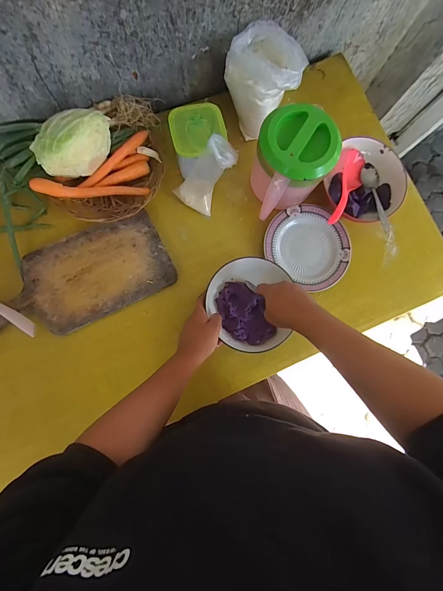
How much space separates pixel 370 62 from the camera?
0.851 meters

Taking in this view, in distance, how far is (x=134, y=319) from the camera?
576mm

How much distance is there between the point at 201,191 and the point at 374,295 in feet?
1.370

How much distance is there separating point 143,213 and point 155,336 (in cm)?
24.3

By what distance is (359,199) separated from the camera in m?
0.619

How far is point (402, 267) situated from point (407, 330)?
39.20 inches

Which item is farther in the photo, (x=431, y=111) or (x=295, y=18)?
(x=431, y=111)

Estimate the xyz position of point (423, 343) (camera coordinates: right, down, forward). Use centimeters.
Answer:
(98.0, 23.2, 147.2)

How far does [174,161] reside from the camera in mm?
629

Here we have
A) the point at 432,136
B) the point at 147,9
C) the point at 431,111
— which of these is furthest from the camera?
the point at 432,136

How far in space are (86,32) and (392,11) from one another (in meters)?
0.699

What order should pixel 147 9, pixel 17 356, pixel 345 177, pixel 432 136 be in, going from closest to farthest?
1. pixel 147 9
2. pixel 17 356
3. pixel 345 177
4. pixel 432 136

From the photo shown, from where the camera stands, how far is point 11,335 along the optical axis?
55.5 cm

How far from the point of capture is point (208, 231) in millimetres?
623

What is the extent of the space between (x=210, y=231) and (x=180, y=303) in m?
0.161

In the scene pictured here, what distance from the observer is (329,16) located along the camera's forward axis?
0.630m

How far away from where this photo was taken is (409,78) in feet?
2.724

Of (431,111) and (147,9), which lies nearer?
(147,9)

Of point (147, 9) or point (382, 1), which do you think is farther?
point (382, 1)

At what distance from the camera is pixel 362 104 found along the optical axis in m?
0.699

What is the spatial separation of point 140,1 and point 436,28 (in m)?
0.721

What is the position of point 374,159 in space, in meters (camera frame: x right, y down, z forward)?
(0.325, -0.289, 0.643)

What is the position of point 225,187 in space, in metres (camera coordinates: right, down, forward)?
(0.008, -0.229, 0.644)
